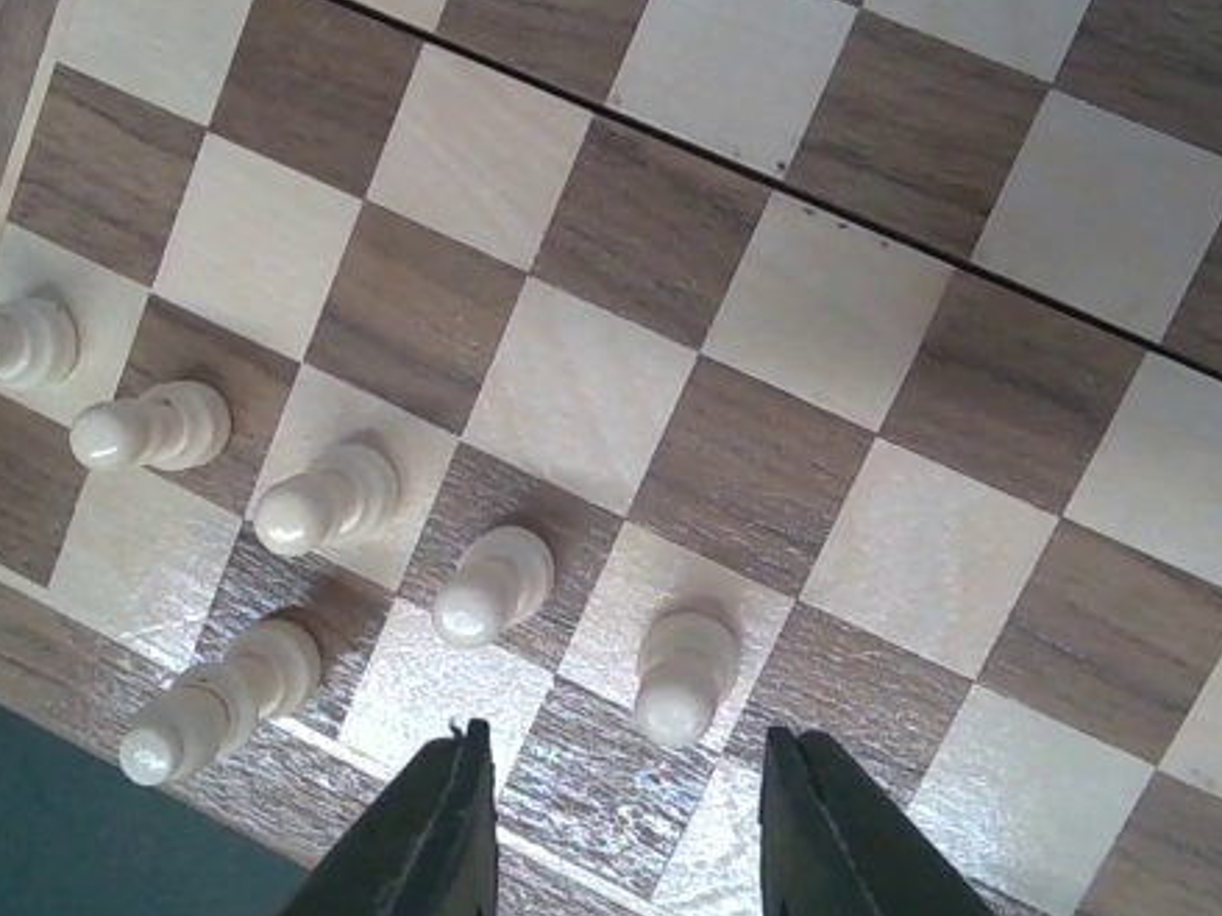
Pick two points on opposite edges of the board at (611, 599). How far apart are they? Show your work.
Actual size ≈ 12.0 cm
Opposite edges: (504, 847), (786, 196)
Size in the image = √((786 − 504)² + (847 − 196)²) = 709 px
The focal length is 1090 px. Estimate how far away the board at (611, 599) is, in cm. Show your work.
Distance = focal length × actual size ÷ size in the image = 1090 × 12.0 ÷ 709 = 18.4 cm
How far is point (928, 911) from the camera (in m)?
0.061
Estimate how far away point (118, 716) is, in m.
0.200
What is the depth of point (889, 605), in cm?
17.3
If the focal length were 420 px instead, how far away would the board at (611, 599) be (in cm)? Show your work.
Distance = focal length × actual size ÷ size in the image = 420 × 12.0 ÷ 709 = 7.1 cm
